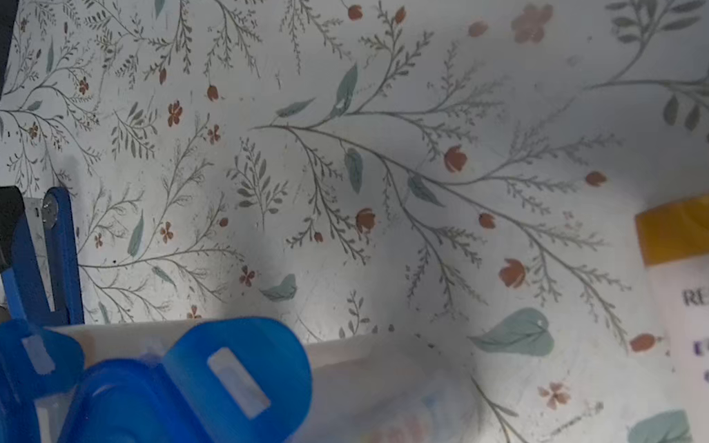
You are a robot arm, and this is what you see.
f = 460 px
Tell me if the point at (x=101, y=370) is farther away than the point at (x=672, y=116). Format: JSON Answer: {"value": false}
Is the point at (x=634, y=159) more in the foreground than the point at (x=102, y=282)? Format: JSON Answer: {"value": true}
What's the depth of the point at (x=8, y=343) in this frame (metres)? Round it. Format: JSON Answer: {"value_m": 0.15}
